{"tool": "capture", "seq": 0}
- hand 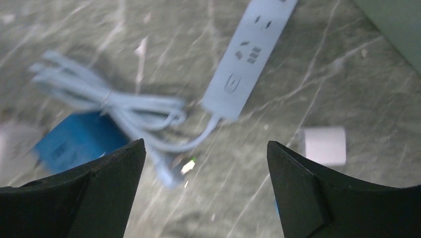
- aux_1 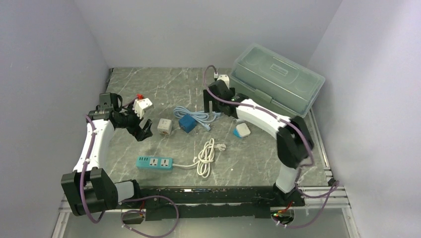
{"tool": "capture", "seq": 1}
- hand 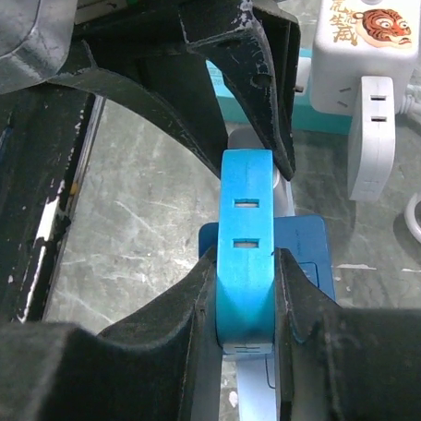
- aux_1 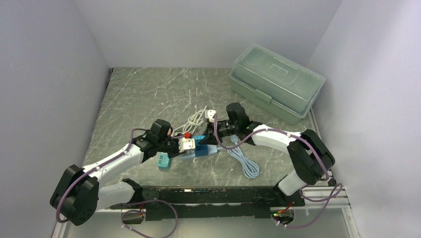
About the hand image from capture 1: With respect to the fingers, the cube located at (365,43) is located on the right.
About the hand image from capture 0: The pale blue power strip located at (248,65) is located 118 mm from the end effector's fingertips.
